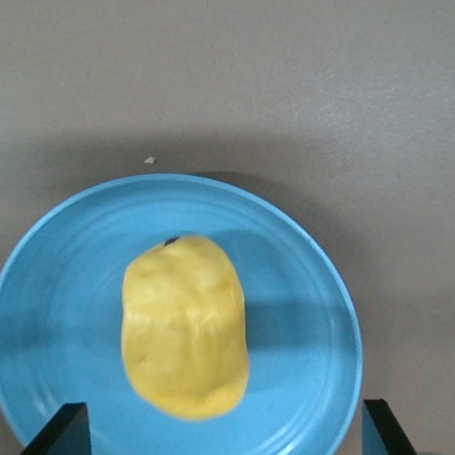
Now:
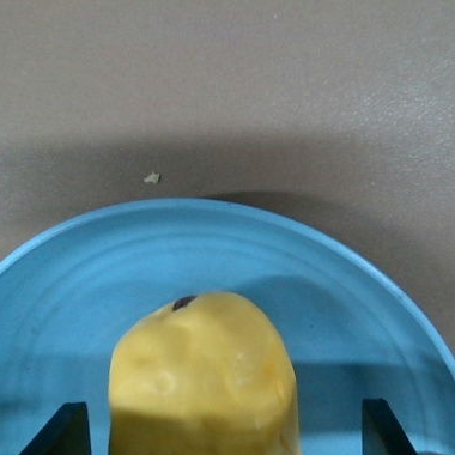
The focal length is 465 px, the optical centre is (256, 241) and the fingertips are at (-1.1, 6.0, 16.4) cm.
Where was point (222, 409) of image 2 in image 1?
[195, 303]
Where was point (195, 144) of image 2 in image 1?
[179, 137]
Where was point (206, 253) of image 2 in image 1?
[186, 212]
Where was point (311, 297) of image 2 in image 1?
[256, 243]
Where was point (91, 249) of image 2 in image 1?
[105, 208]
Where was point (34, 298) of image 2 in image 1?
[63, 242]
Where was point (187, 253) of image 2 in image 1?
[173, 212]
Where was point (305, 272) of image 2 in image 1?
[253, 227]
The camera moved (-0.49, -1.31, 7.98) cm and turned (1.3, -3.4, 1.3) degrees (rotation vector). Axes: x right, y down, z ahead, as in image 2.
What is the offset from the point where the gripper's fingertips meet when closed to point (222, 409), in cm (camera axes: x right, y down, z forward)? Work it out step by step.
Match in image 1: (195, 303)
Lens distortion: small
Without the rotation = (195, 303) rotated by (-1.3, 3.4, -1.3) degrees = (224, 314)
Disparity in y = 314 − 409 = -95 px
Pixels from centre = 314 − 241 = 73 px
Depth = (focal length × move down − pixels from centre × move ahead) / disparity = (465 × (-1.31) − 73 × 7.98) / (-95) = (-609.15 − 582.54) / (-95) = -1191.69 / (-95) = 12.5 cm
Right of the camera = (x − centre x) × depth / focal length = (222 − 256) × 12.5 / 465 = -0.9 cm
Down from the camera = (y − centre y) × depth / focal length = (409 − 241) × 12.5 / 465 = 4.5 cm
Offset = (right, down, depth) − fingertips = (-0.9, 4.5, 12.5) − (-1.1, 6.0, 16.4) = (0.2, -1.5, -3.9) cm
Between the fingers? no
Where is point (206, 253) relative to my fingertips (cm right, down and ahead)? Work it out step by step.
Match in image 1: (186, 212)
Lens distortion: small
Without the rotation = (186, 212) rotated by (-1.3, 3.4, -1.3) degrees = (214, 224)
Disparity in y = 224 − 253 = -29 px
Pixels from centre = 224 − 241 = -17 px
Depth = (focal length × move down − pixels from centre × move ahead) / disparity = (465 × (-1.31) − (-17) × 7.98) / (-29) = (-609.15 − (-135.66)) / (-29) = -473.49 / (-29) = 16.3 cm
Right of the camera = (x − centre x) × depth / focal length = (206 − 256) × 16.3 / 465 = -1.8 cm
Down from the camera = (y − centre y) × depth / focal length = (253 − 241) × 16.3 / 465 = 0.4 cm
Offset = (right, down, depth) − fingertips = (-1.8, 0.4, 16.3) − (-1.1, 6.0, 16.4) = (-0.7, -5.6, -0.1) cm
Between the fingers? no
